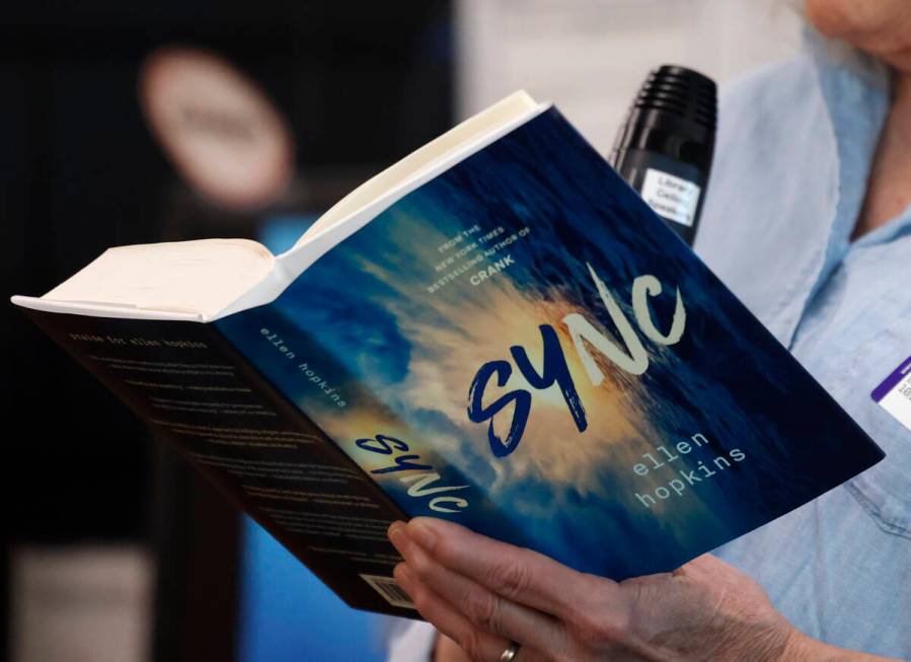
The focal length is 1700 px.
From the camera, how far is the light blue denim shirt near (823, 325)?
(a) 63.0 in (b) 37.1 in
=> b
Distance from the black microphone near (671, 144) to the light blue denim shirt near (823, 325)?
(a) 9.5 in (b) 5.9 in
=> b
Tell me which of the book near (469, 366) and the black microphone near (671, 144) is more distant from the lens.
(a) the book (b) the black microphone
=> b
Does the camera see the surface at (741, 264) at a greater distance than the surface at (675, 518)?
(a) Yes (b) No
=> a
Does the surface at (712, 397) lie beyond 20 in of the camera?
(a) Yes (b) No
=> a
